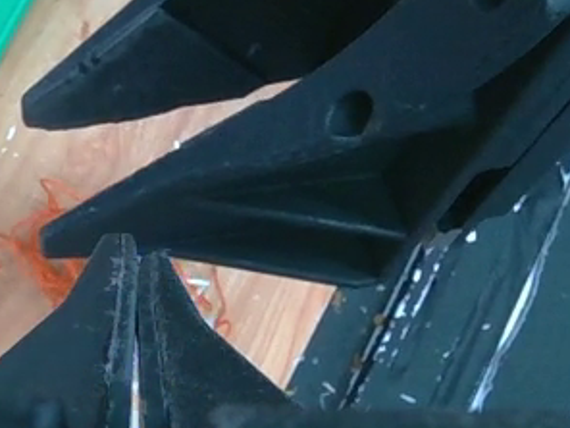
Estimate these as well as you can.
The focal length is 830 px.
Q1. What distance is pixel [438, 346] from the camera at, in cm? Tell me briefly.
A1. Pixel [438, 346] sits 51.8 centimetres from the camera.

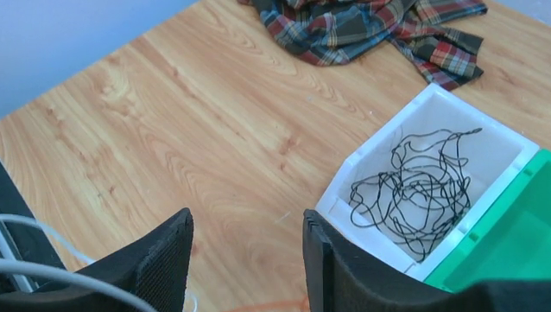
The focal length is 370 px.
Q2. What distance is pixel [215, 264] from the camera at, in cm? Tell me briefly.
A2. Pixel [215, 264] sits 38.6 centimetres from the camera.

